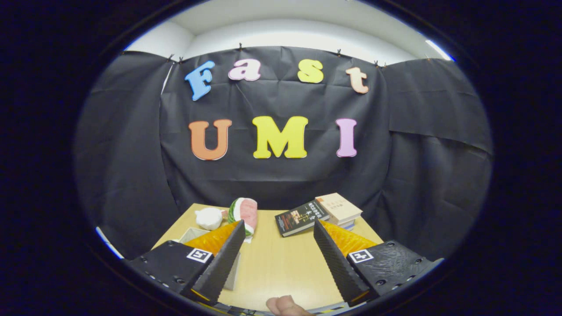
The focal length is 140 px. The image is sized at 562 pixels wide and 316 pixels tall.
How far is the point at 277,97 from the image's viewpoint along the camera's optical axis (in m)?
0.876

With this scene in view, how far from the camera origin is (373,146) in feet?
3.137

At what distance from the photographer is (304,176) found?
961 millimetres

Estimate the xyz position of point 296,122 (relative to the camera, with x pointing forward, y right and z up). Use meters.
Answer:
(0.918, 0.077, 0.294)

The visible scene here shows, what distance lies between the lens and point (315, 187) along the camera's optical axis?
0.984 metres

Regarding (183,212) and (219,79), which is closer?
(219,79)

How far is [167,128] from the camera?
79.1 cm

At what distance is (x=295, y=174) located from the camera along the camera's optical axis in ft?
3.145

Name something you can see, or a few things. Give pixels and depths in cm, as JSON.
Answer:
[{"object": "pale box", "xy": [193, 234], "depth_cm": 40.9}, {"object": "white plush toy", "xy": [209, 217], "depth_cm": 58.9}, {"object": "dark book", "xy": [301, 217], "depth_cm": 66.7}, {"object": "light wooden table", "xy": [276, 263], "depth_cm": 42.7}, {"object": "watermelon-slice toy", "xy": [244, 212], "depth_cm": 63.8}]

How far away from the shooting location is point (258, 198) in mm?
972

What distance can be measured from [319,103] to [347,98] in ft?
0.792

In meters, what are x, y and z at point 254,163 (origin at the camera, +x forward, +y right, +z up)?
(0.935, -0.202, -0.024)

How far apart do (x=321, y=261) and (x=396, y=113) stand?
126.2 cm

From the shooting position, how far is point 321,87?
884 millimetres

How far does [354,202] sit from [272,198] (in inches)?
26.68

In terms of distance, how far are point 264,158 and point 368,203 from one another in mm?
994

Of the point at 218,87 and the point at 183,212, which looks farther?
the point at 183,212
